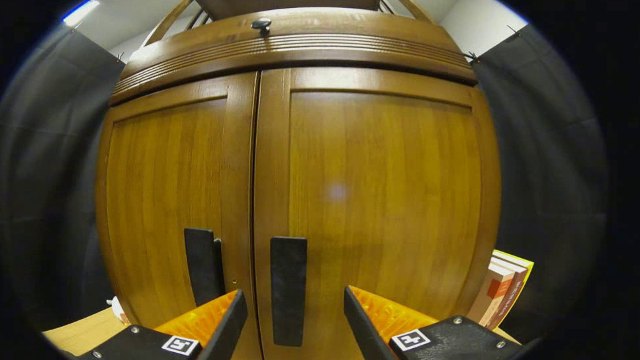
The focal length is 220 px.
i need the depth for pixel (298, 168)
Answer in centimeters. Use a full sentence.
Pixel (298, 168) sits 20.0 cm from the camera.
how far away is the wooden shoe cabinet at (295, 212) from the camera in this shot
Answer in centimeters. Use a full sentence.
In this image, the depth of the wooden shoe cabinet at (295, 212) is roughly 19.8 cm.
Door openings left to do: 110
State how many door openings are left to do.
There are 110 door openings left to do.
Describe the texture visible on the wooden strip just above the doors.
Horizontal grooves
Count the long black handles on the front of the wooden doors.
Two
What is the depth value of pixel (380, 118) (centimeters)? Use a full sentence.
The estimated depth of pixel (380, 118) from the camera is 20.1 cm.
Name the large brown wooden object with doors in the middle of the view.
A cabinet
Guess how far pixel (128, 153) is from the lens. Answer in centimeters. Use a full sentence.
Pixel (128, 153) has a depth from the camera of 20.1 cm.
